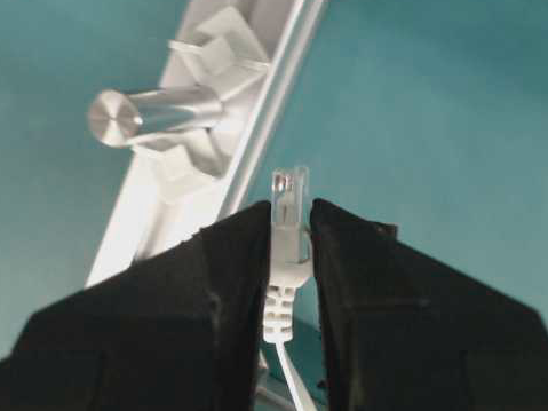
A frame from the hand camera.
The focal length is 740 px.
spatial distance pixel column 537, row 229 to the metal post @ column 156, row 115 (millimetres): 115
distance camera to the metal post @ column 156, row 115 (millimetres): 164
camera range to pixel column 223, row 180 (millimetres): 204
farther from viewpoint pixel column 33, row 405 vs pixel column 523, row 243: pixel column 523, row 243
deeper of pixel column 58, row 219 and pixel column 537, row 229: pixel column 58, row 219
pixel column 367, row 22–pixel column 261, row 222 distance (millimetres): 102
